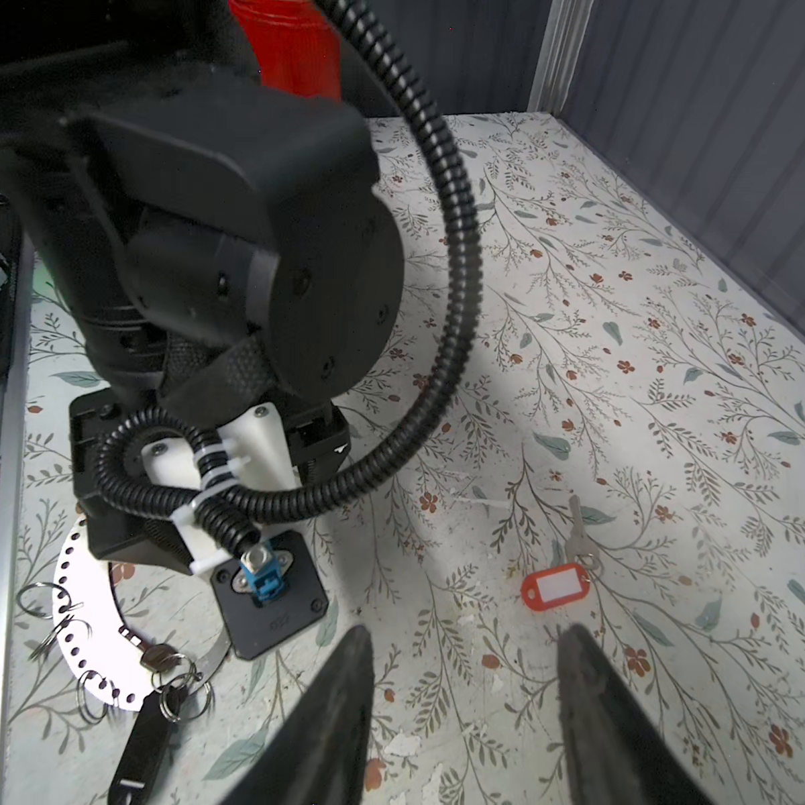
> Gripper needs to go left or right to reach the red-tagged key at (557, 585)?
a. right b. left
a. right
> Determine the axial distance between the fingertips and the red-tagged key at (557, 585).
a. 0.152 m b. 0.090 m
a. 0.152 m
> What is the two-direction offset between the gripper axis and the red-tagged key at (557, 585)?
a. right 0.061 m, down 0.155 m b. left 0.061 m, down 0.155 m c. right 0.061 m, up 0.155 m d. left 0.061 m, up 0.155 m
a. right 0.061 m, down 0.155 m
